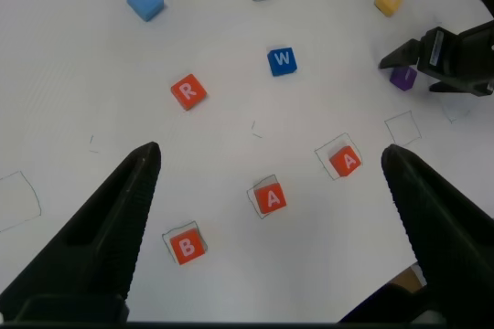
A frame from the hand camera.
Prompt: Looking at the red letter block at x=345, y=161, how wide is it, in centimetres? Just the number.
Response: 3.1

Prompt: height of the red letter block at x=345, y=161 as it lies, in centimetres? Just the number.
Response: 1.5

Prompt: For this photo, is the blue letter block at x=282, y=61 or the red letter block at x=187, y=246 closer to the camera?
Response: red letter block

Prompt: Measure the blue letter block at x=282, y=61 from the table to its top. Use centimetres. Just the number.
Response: 1.7

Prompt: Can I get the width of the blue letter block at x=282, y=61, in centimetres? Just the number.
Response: 3.4

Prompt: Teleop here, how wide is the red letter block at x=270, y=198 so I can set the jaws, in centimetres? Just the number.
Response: 3.3

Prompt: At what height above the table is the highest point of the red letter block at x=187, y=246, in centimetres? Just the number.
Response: 1.5

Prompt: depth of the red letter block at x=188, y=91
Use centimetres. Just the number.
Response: 33.6

